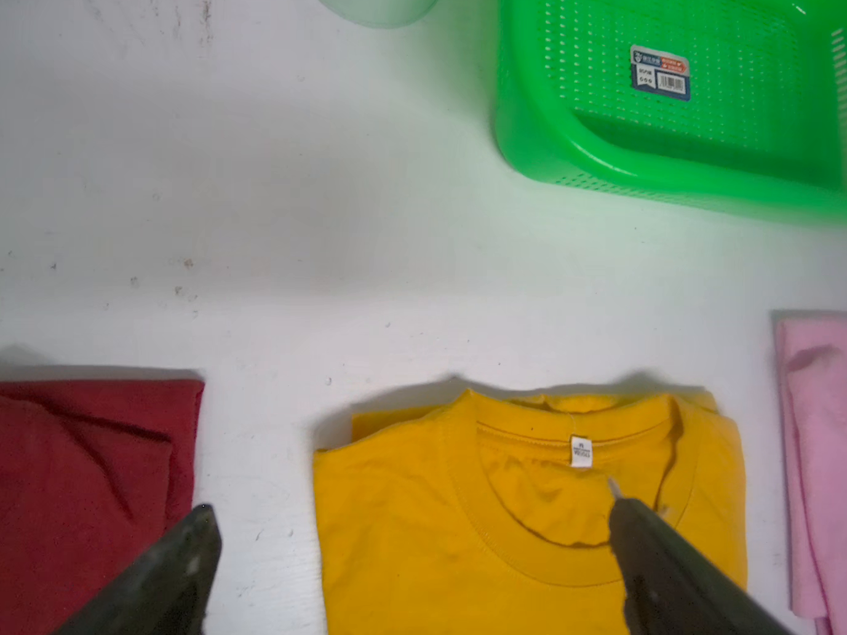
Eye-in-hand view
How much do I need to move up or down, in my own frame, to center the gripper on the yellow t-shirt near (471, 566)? down 148 mm
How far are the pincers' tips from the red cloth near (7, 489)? 199 mm
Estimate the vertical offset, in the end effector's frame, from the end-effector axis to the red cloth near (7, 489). down 65 mm
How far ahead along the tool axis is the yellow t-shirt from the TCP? 78 mm
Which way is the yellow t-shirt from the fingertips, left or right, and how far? right 28 mm
